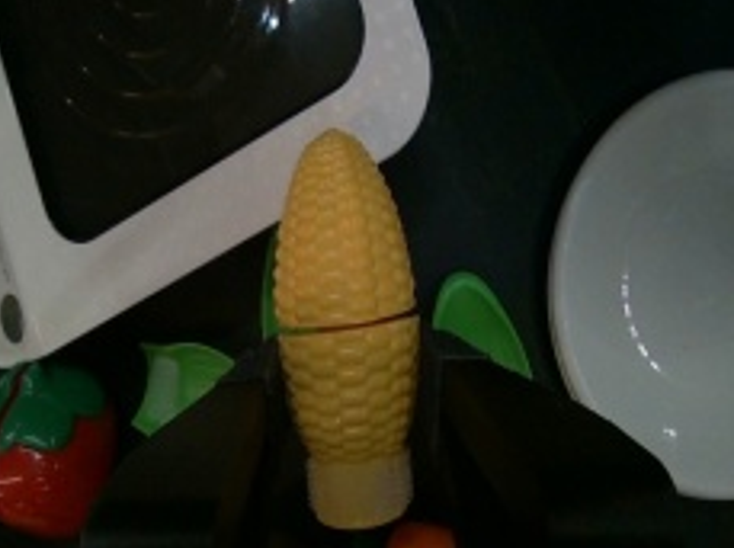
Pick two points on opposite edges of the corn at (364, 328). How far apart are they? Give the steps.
Physical size ≈ 3.5 cm
Edges: (279, 336), (419, 323)
Apparent size = √((419 - 279)² + (336 - 323)²) = 141 px
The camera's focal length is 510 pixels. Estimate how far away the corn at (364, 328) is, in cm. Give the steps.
Distance from the camera = focal length · physical size / apparent size = 510 · 3.5 / 141 = 12.7 cm
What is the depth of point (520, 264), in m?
0.182
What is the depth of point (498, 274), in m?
0.184
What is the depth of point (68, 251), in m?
0.169
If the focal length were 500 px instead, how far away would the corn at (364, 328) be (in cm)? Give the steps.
Distance from the camera = focal length · physical size / apparent size = 500 · 3.5 / 141 = 12.4 cm
